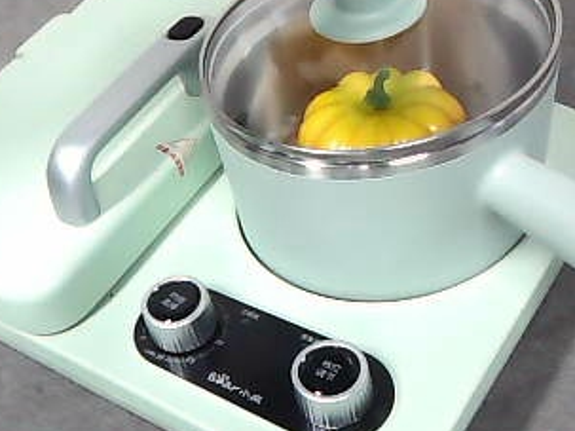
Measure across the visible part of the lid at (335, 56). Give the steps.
Actual span ≈ 15.3 cm
Edge pixels: (204, 56), (555, 56)
Span in the image = 555 - 204 = 351 px
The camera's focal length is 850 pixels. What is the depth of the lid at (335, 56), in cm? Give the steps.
Depth = focal length × actual span / span in the image = 850 × 15.3 / 351 = 37.1 cm
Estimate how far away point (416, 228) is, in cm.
36.3
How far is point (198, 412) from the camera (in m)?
0.387
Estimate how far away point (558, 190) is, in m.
0.335
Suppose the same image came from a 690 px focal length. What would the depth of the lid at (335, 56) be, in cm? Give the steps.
Depth = focal length × actual span / span in the image = 690 × 15.3 / 351 = 30.1 cm
